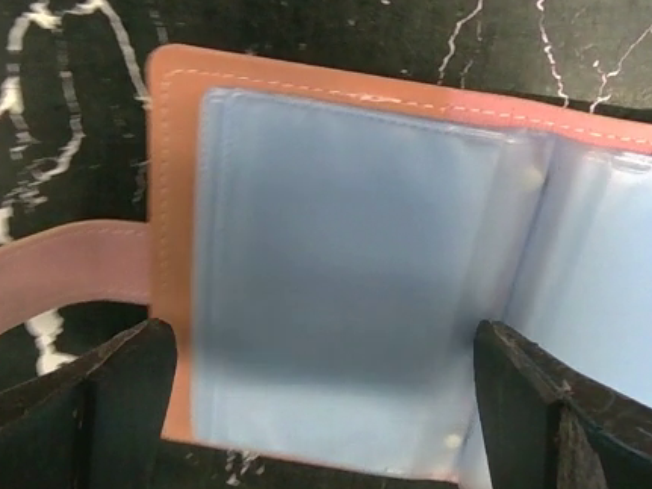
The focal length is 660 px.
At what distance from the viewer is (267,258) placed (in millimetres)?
146

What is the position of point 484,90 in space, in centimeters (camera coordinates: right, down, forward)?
(3.2, -3.1, 13.0)

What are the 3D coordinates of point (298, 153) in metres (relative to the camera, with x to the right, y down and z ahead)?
(-0.005, -0.018, 0.134)

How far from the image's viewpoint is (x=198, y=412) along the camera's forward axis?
0.17 meters

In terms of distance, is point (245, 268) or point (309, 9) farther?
point (245, 268)

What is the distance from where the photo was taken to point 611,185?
0.13 m

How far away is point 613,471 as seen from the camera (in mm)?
69

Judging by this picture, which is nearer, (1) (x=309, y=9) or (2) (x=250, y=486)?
(1) (x=309, y=9)

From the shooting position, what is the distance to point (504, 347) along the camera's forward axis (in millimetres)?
120

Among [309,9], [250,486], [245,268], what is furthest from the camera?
[250,486]

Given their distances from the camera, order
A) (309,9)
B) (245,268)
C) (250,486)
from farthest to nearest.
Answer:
(250,486), (245,268), (309,9)

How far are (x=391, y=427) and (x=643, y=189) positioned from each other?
0.271 ft

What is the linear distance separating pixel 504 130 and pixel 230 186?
5.7cm

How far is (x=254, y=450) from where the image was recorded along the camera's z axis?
174 mm

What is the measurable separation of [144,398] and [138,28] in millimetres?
72

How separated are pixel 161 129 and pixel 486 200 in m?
0.07

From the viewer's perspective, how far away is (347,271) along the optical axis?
0.14 metres

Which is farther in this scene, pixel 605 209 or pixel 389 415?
pixel 389 415

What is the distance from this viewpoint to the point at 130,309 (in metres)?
0.16

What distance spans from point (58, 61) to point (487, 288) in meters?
0.10

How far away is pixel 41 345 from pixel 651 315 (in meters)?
0.15

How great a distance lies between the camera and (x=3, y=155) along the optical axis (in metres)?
0.15

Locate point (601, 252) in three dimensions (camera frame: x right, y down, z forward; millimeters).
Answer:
(58, 2, 134)
